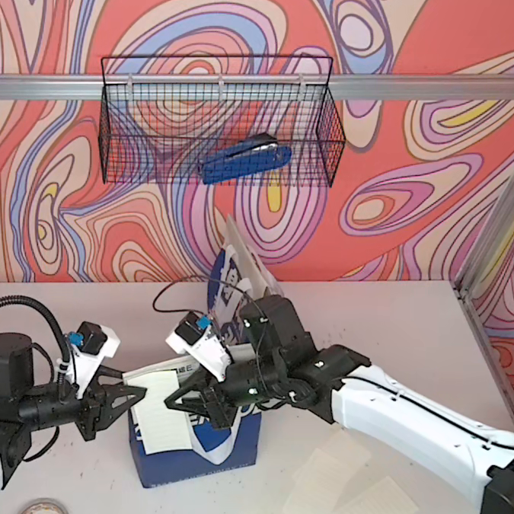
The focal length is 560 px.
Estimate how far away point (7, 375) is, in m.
0.629
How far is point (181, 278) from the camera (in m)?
1.252
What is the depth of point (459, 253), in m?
1.213
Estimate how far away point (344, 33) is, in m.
0.874
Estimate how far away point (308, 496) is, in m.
0.925
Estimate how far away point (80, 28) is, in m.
0.870
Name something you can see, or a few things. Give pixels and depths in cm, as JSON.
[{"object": "blue stapler in basket", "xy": [256, 154], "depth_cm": 90.8}]
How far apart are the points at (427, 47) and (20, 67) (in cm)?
65.3
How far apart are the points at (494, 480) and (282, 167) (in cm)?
60.2
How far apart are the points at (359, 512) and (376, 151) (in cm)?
64.2
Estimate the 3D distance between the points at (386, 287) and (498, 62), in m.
0.486
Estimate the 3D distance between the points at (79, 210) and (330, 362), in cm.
67.3
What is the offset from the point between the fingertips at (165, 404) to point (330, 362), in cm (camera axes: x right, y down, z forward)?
19.0, -6.6, -15.8
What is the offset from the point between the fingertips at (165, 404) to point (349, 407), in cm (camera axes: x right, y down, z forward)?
19.8, -2.0, -20.0
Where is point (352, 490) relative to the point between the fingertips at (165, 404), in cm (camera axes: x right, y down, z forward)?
31.0, 15.9, 14.0
